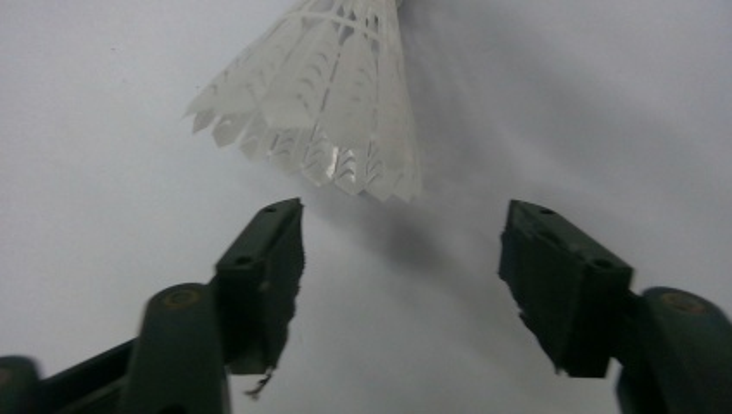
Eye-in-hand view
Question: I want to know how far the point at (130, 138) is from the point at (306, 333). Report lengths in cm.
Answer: About 9.6 cm, straight-line.

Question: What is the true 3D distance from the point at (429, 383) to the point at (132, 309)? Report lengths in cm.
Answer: 11.9 cm

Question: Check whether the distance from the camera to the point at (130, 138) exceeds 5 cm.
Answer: Yep

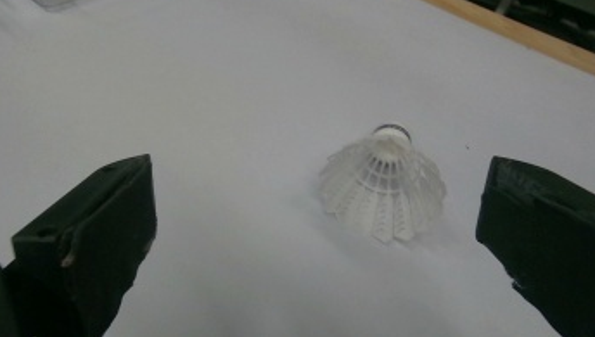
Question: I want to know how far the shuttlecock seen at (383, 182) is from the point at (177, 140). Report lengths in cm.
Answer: About 13.6 cm, straight-line.

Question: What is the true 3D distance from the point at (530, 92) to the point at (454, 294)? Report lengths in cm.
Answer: 22.0 cm

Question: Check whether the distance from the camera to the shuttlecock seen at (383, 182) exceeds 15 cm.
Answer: Yep

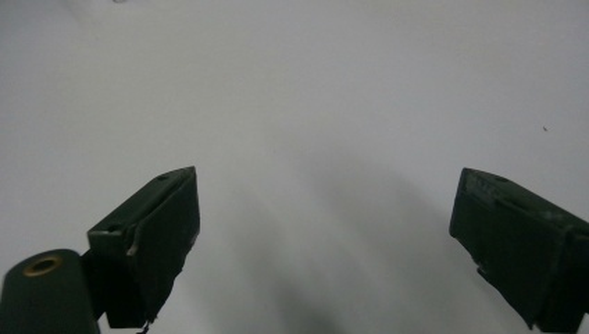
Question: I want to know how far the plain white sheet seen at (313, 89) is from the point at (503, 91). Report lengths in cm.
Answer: About 12.2 cm, straight-line.

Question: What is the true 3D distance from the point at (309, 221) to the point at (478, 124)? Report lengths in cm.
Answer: 11.8 cm

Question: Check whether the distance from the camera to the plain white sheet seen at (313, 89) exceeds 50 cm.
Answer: Nope

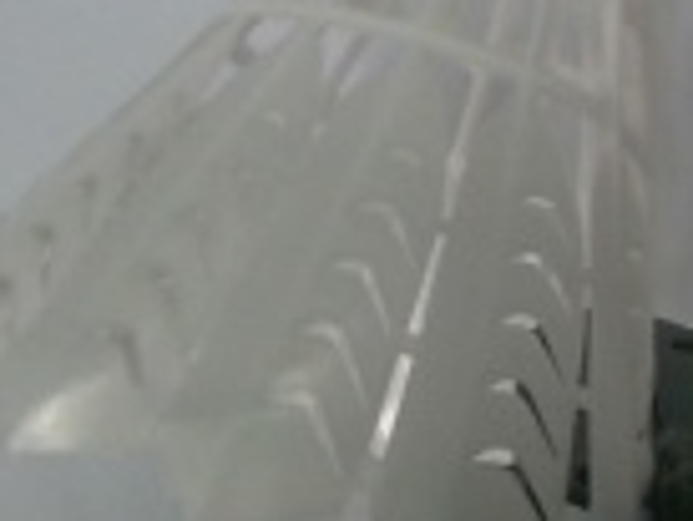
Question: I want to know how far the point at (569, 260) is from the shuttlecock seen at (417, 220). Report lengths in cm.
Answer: About 1.0 cm, straight-line.

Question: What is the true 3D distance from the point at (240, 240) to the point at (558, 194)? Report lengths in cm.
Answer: 1.9 cm

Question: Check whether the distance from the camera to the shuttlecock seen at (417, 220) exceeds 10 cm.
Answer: Nope

